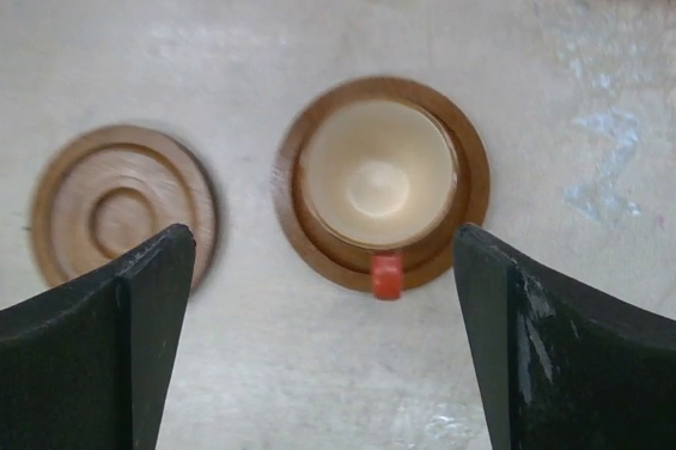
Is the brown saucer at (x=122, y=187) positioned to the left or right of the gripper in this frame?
left
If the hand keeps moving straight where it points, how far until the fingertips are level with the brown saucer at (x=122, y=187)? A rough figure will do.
about 10 cm
